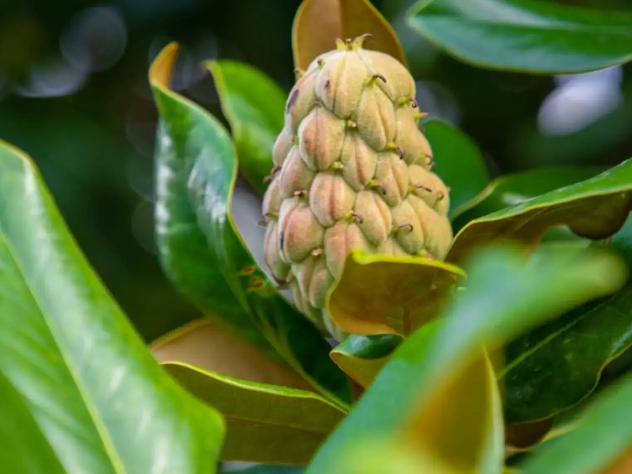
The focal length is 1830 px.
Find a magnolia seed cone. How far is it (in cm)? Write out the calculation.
Pixel: (350, 175)
Endpoints: (323, 329), (365, 36)
Size in the image = sqrt((365 - 323)^2 + (329 - 36)^2) = 296 px
True size ≈ 8.6 cm
Depth = focal length * true size / size in the image = 1830 * 8.6 / 296 = 53.2 cm
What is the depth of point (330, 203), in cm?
52.8
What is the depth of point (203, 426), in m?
0.463
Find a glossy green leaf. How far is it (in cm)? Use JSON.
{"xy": [51, 405], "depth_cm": 46.7}
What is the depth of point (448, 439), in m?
0.396
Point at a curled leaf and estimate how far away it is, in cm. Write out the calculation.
Pixel: (388, 293)
Endpoints: (326, 303), (462, 275)
Size in the image = sqrt((462 - 326)^2 + (303 - 275)^2) = 139 px
True size ≈ 3.8 cm
Depth = focal length * true size / size in the image = 1830 * 3.8 / 139 = 50.0 cm
